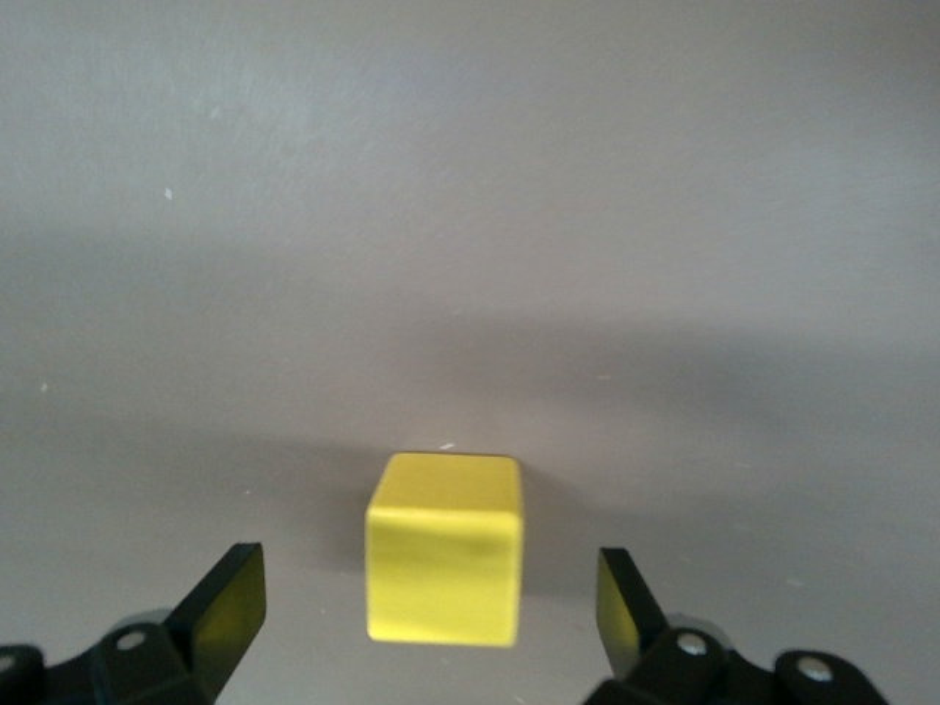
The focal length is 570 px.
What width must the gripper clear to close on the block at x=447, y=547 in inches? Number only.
2.0
